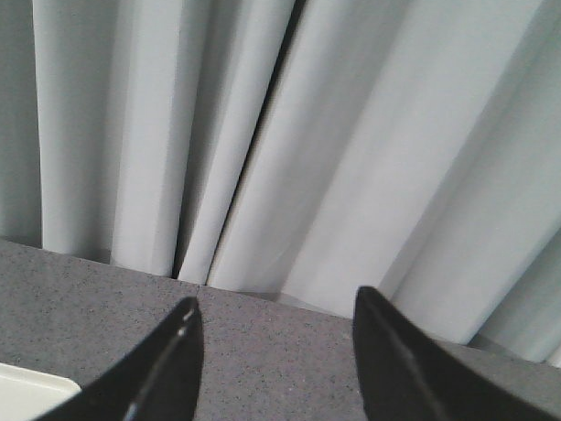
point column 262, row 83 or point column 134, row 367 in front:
Point column 134, row 367.
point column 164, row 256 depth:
64.0 cm.
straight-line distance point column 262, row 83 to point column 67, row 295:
37.5 cm.
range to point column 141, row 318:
59.4 cm.
